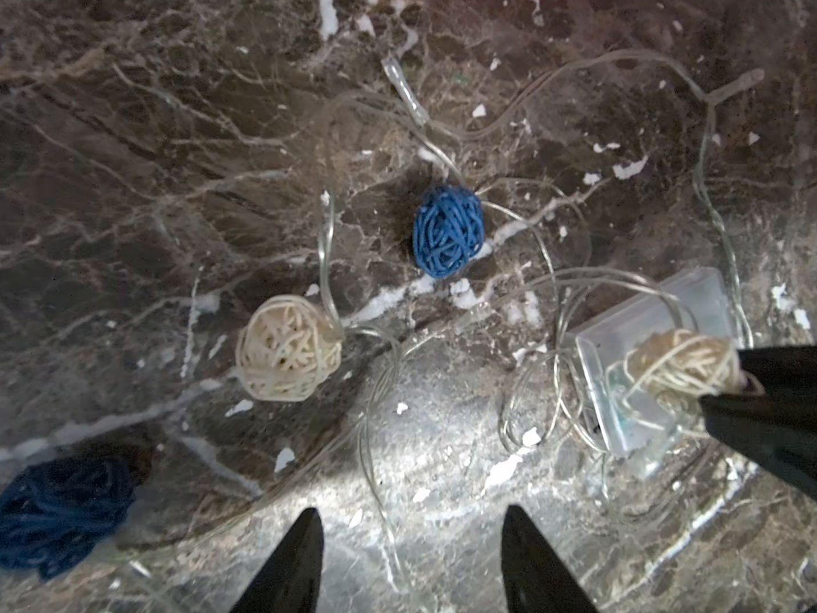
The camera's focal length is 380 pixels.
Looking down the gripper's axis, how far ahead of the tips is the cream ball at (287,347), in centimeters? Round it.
4 cm.
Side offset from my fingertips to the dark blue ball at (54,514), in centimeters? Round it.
9 cm left.
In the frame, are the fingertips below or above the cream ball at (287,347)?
Below.
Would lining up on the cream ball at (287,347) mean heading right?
No.
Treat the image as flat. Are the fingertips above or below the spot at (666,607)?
Above.
